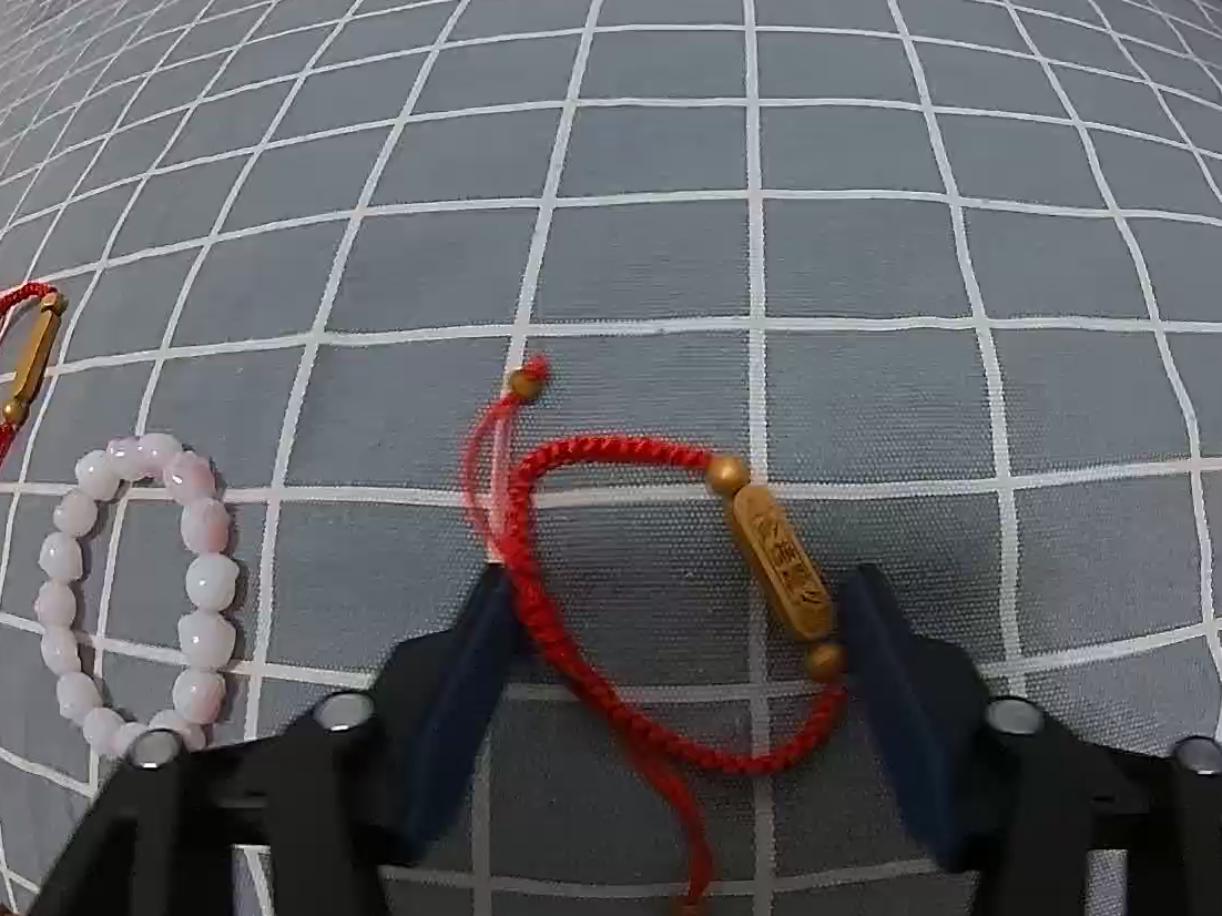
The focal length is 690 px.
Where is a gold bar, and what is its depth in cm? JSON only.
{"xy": [771, 548], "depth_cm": 11.6}
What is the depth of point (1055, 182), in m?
0.159
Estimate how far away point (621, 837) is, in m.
0.100
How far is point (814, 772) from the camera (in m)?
0.104
